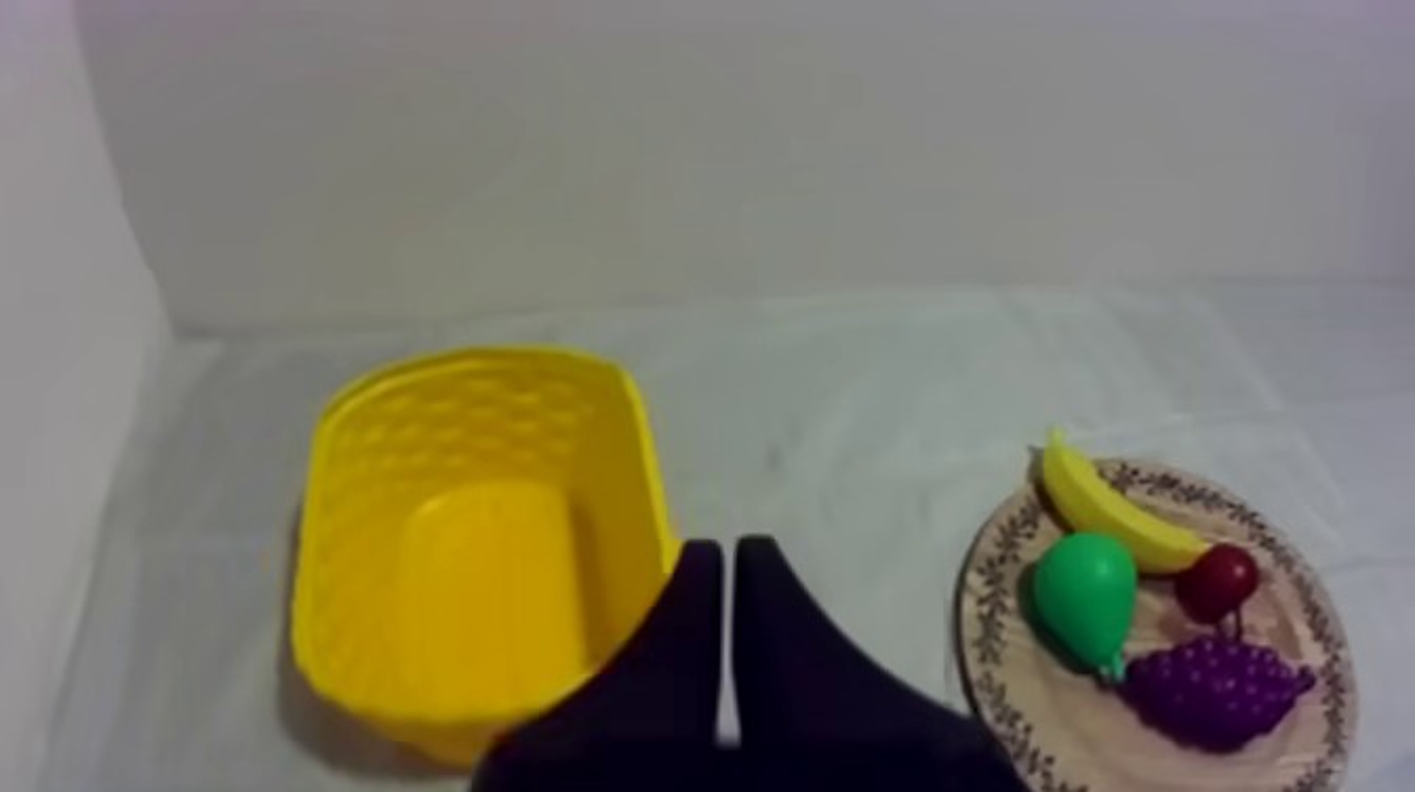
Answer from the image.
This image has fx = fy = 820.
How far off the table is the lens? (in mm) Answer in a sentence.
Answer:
The camera is 440 mm above the table.
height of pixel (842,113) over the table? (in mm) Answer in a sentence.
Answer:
Measured up from the table, pixel (842,113) is at 167 mm.
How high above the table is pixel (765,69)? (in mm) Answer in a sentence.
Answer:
Measured up from the table, pixel (765,69) is at 203 mm.
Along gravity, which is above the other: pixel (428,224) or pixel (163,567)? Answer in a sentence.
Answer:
Of pixel (428,224) and pixel (163,567), pixel (428,224) is higher.
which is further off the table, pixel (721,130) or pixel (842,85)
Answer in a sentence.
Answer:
The one that's higher is pixel (842,85).
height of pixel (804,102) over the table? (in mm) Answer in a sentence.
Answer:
Pixel (804,102) is 176 mm above the table.
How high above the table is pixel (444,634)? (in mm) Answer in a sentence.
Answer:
Relative to the table, the height of pixel (444,634) is 0 mm.
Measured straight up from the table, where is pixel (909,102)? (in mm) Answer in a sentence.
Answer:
Measured up from the table, pixel (909,102) is at 179 mm.
